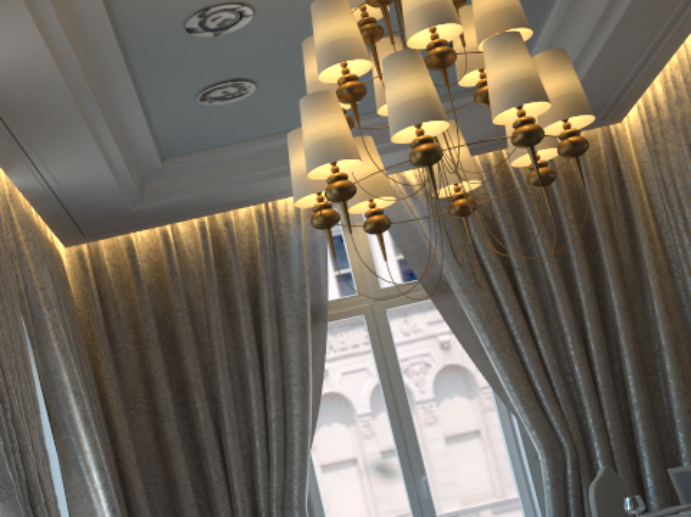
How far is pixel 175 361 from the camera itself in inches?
431

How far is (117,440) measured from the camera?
415 inches

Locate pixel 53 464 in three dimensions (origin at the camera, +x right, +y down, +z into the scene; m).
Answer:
(-2.20, 1.55, 9.41)

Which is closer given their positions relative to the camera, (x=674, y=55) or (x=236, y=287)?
(x=674, y=55)

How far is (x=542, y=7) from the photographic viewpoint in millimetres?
8906

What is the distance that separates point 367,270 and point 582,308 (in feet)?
6.21

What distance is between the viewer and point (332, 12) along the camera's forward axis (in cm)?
590

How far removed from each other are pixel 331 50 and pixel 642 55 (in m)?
4.42

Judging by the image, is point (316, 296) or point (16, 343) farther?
point (316, 296)

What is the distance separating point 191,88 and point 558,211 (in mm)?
3996

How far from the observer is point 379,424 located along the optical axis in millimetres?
17565

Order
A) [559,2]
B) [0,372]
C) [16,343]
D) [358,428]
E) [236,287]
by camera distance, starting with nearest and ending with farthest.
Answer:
[0,372] → [16,343] → [559,2] → [236,287] → [358,428]

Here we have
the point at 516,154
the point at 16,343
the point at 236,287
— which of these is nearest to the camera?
the point at 516,154

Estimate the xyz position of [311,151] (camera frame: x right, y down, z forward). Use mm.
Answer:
(-157, -478, 5732)

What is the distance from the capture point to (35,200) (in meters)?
9.41

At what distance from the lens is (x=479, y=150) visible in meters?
11.1

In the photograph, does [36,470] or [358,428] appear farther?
[358,428]

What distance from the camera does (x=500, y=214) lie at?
36.5 feet

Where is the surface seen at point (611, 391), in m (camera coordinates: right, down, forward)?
(2.20, 1.11, 10.78)

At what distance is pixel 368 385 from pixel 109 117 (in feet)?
31.8

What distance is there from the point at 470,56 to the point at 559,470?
508cm

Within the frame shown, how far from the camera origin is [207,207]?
424 inches

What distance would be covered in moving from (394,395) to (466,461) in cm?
660
